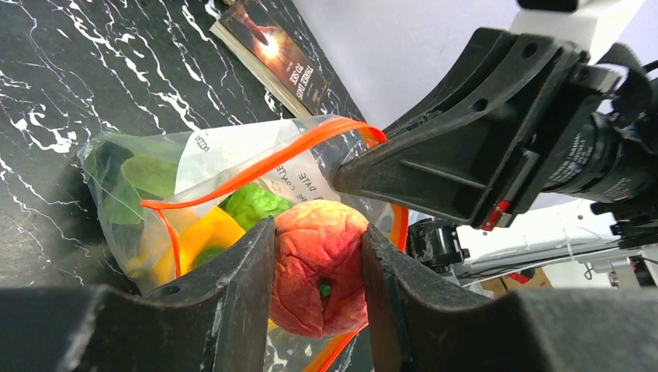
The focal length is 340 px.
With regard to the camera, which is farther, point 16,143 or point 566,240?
point 566,240

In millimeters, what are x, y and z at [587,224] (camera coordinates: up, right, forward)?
(-48, 359, 449)

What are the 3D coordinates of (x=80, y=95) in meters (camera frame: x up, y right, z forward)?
(0.087, -0.226, 0.309)

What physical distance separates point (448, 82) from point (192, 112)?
1.013 feet

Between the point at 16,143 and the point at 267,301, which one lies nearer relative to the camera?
the point at 267,301

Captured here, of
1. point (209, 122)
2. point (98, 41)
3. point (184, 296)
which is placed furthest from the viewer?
point (209, 122)

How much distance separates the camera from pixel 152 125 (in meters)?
0.354

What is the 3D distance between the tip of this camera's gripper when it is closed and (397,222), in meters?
0.072

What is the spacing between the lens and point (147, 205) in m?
0.206

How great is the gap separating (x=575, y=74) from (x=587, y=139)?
0.048m

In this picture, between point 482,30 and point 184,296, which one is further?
point 482,30

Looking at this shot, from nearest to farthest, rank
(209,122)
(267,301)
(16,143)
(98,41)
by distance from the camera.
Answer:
1. (267,301)
2. (16,143)
3. (98,41)
4. (209,122)

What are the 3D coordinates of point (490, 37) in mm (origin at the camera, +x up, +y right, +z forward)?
(83, 91, 181)

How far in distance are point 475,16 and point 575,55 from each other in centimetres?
52.5

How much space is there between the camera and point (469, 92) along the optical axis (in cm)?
18.4

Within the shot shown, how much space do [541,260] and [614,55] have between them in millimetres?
603

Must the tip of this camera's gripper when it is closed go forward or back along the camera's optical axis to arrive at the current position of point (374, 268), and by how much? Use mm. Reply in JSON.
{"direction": "back", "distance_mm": 47}

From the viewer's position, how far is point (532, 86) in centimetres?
15.9

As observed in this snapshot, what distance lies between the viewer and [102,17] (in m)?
0.351

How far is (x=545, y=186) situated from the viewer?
20.2 centimetres

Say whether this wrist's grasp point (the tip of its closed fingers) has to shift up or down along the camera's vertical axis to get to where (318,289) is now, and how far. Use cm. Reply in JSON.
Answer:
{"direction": "down", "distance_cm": 2.2}

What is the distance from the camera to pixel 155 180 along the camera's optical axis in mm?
223

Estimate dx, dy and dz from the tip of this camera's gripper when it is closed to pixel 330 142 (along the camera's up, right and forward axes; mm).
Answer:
(42, 6, 17)

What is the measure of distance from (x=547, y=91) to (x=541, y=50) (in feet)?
0.062

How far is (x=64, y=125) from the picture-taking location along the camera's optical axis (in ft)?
0.956

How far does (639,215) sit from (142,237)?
0.350 metres

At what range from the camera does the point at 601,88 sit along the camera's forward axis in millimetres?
147
